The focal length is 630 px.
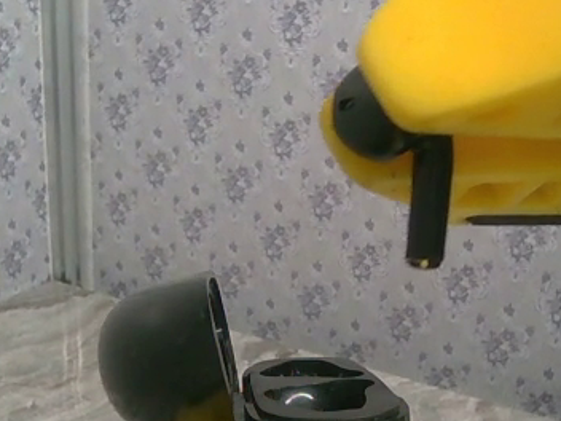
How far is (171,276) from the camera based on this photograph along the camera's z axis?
0.860 m

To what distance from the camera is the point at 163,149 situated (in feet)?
2.691

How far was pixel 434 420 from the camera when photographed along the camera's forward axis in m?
0.600

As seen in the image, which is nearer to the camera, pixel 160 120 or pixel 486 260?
pixel 486 260

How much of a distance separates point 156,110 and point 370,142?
746 mm

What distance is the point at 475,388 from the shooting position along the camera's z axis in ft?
2.352

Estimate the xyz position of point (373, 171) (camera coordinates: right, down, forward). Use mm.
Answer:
(14, -6, 97)

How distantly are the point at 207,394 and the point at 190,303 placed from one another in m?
0.011

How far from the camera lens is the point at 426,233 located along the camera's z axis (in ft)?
0.301

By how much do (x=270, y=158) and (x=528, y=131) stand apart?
0.678 meters

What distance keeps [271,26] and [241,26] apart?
0.124 ft

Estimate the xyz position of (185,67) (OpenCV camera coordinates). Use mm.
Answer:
(-114, -171, 782)

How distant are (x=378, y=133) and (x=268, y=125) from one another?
66.9 cm

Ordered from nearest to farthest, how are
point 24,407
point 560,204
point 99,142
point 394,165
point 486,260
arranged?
point 394,165 → point 560,204 → point 24,407 → point 486,260 → point 99,142

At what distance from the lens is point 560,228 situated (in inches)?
25.30

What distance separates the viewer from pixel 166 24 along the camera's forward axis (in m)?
0.779

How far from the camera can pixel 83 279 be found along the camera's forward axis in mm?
908

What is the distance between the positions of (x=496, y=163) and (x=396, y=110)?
2.5cm

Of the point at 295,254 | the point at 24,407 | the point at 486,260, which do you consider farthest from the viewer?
the point at 295,254

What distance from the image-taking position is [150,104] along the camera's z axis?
0.813 meters

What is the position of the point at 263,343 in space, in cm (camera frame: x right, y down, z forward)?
(-1.9, 15.6, 72.5)

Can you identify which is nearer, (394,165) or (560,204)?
(394,165)

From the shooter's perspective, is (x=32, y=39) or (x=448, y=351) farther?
(x=32, y=39)
